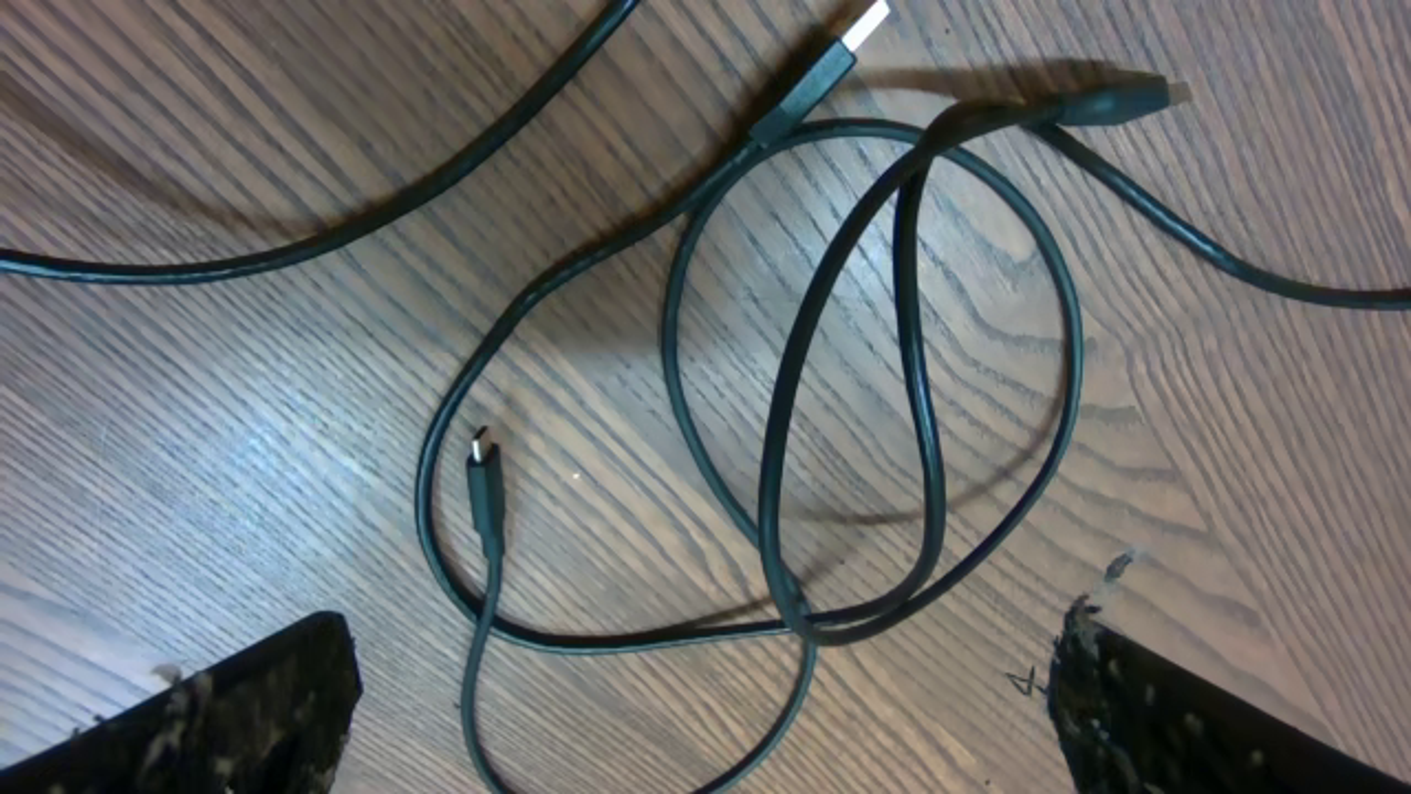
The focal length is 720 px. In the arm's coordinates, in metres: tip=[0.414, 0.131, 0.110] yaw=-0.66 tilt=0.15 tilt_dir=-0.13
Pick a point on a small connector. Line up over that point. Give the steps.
Small connector: at (481, 462)
Where the gripper would land: (653, 367)
Offset right in the picture ~ -0.049 m
Offset up in the picture ~ -0.025 m
Picture right, in the arm's axes = (cos(yaw), sin(yaw)) = (cos(-0.66), sin(-0.66)) = (0.790, -0.613)
Picture up, in the arm's axes = (-sin(yaw), cos(yaw)) = (0.613, 0.790)
Move = offset right * picture right + offset up * picture up = -0.049 * (0.790, -0.613) + (-0.025) * (0.613, 0.790) = (-0.054, 0.010) m
New position = tip + move = (0.414, 0.131) + (-0.054, 0.010) = (0.360, 0.141) m
Distance to move = sqrt((-0.054)**2 + 0.010**2) = 0.055 m
Lined up before moving (within 0.02 m)? 0.055 >= 0.02, so no
